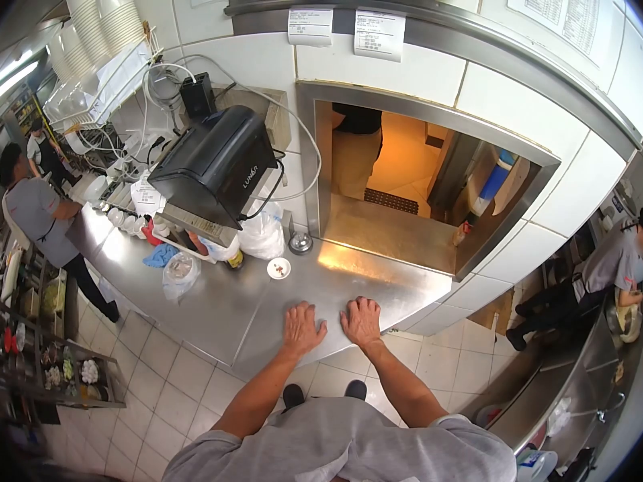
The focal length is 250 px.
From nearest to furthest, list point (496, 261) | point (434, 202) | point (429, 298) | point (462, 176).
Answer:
1. point (496, 261)
2. point (429, 298)
3. point (462, 176)
4. point (434, 202)

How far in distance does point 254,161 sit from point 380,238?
1.948 ft

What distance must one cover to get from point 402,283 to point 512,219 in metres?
0.394

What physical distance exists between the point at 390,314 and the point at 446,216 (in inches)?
59.24

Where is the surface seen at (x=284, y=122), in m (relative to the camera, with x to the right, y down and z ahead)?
(-0.077, -0.242, 0.458)

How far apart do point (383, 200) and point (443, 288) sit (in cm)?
137.2

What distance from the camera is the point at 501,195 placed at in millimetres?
519

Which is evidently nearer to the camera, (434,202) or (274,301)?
(274,301)

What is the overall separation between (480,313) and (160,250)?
6.411ft

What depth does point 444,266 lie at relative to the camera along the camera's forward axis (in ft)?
2.501

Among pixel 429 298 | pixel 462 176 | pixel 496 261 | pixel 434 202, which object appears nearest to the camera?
pixel 496 261

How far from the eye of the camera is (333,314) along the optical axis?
2.299ft

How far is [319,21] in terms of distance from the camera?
28.5 cm

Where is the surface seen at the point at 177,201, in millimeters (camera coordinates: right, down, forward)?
(-279, -74, 414)

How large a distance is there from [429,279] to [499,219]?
31.2 cm

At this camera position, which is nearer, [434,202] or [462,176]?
[462,176]

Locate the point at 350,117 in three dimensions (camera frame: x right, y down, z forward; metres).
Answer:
(0.131, -0.562, 1.017)

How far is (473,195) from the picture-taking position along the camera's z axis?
1.398 m

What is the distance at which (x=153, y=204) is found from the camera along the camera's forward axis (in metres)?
0.401

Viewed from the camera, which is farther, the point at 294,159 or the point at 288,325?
the point at 288,325

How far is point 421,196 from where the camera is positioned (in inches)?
79.77

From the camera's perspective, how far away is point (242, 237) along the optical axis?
2.212 ft

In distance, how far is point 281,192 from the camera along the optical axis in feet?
2.134
